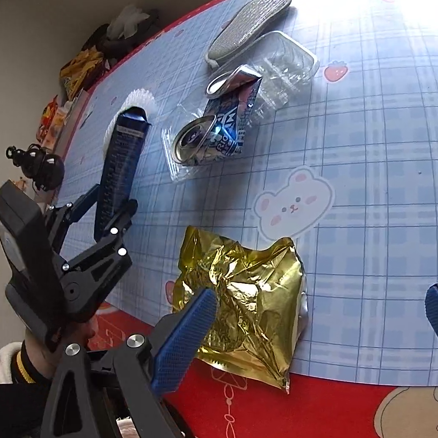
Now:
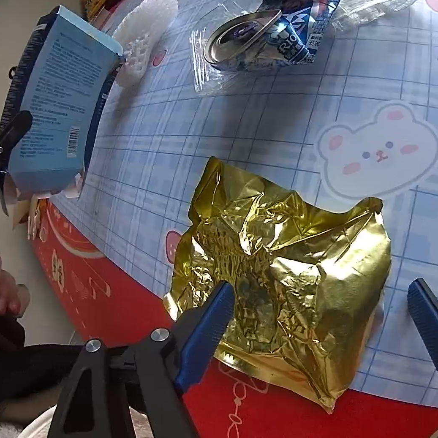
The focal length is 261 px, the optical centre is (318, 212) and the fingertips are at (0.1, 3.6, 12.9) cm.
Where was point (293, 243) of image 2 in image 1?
[239, 272]
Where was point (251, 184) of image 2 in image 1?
[215, 241]
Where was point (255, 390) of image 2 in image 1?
[239, 388]
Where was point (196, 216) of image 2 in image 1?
[184, 267]
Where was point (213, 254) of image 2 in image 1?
[197, 290]
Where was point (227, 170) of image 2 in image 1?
[200, 234]
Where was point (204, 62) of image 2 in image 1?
[173, 160]
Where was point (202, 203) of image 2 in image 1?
[187, 258]
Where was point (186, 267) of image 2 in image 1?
[181, 303]
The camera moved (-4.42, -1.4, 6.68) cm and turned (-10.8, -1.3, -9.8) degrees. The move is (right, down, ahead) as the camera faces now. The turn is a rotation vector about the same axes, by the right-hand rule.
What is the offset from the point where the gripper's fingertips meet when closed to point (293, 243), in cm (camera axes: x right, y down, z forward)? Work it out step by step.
Match in image 1: (239, 272)
Lens distortion: too large to triangulate
Depth by eye ≈ 11.5 cm
Right of the camera = (x − centre x) × depth ÷ focal length = (293 − 318) × 11.5 ÷ 261 = -1.1 cm
Down from the camera = (y − centre y) × depth ÷ focal length = (243 − 212) × 11.5 ÷ 261 = 1.4 cm
From the fingertips = (right, down, depth) − fingertips = (-1.1, 1.4, 11.5) − (0.1, 3.6, 12.9) = (-1.2, -2.2, -1.4) cm
Between the fingers? no
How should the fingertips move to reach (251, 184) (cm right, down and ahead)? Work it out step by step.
Match in image 1: (215, 241)
Lens distortion: too large to triangulate
Depth by eye ≈ 14.2 cm
Right of the camera ≈ -3.8 cm
Down from the camera ≈ -1.6 cm
From the fingertips = (right, down, depth) − fingertips = (-3.8, -1.6, 14.2) − (0.1, 3.6, 12.9) = (-3.9, -5.2, 1.3) cm
Between the fingers? no
